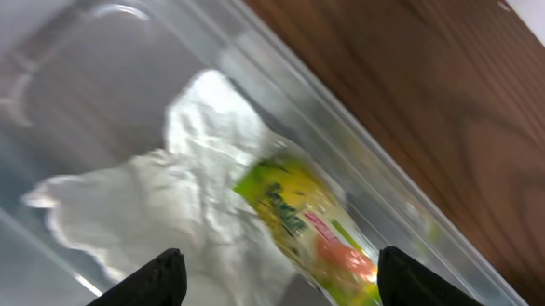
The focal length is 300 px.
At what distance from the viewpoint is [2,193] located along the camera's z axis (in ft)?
0.62

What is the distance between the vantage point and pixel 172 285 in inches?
3.51

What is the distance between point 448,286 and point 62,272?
0.22 meters

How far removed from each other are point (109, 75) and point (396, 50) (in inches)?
8.04

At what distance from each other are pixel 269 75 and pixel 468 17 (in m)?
0.17

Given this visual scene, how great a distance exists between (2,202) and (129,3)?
148 mm

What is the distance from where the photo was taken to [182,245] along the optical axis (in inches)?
7.07

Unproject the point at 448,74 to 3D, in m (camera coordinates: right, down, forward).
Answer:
(0.140, -0.062, 0.236)

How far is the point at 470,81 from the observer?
0.784ft

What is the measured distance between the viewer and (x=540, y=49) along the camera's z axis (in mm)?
248

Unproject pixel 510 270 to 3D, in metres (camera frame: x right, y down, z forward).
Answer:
(0.200, 0.099, 0.246)

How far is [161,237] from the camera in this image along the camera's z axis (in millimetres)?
181

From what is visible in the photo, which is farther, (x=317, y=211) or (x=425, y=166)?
(x=425, y=166)

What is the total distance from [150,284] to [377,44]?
0.22 metres

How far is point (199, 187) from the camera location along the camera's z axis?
0.595ft

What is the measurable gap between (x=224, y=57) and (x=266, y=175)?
8.2 centimetres

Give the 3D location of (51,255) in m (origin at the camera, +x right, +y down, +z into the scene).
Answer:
(-0.141, 0.066, 0.194)

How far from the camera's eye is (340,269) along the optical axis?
18.9 cm

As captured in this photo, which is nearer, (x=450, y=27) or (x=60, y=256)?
(x=60, y=256)

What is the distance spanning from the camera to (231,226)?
182 millimetres

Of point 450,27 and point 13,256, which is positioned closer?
point 13,256
